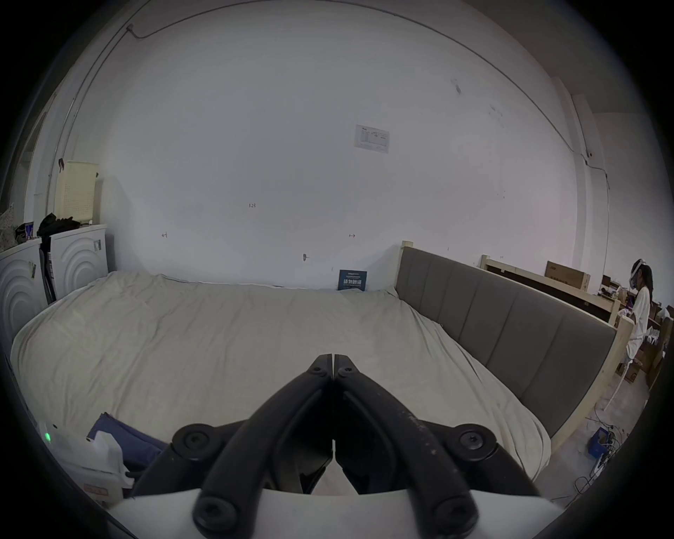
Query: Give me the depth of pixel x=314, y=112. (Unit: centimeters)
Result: Depth: 97.9 centimeters.
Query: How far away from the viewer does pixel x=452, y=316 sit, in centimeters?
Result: I'd say 66.7 centimeters.
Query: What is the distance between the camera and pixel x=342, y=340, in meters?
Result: Close to 0.650 meters.
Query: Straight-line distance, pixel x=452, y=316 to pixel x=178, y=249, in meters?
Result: It comes to 1.560 meters.
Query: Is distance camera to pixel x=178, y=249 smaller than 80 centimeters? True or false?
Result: False
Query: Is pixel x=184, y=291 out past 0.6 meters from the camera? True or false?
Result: True
